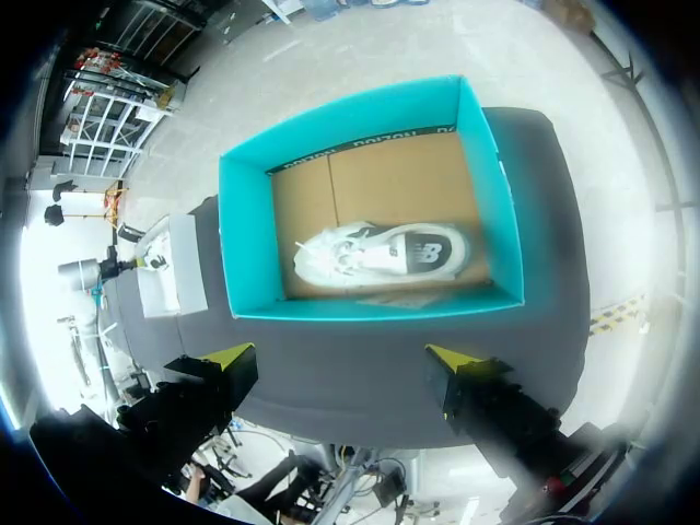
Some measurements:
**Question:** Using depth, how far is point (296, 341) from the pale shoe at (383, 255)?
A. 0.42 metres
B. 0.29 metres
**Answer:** B. 0.29 metres

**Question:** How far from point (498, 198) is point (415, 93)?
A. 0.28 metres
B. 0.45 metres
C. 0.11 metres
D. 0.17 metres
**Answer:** D. 0.17 metres

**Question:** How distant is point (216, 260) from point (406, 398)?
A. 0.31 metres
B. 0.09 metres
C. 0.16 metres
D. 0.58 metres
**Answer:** D. 0.58 metres

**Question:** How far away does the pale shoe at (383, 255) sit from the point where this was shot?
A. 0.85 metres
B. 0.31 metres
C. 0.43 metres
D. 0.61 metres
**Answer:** B. 0.31 metres

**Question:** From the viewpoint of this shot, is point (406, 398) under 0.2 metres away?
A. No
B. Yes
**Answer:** A. No

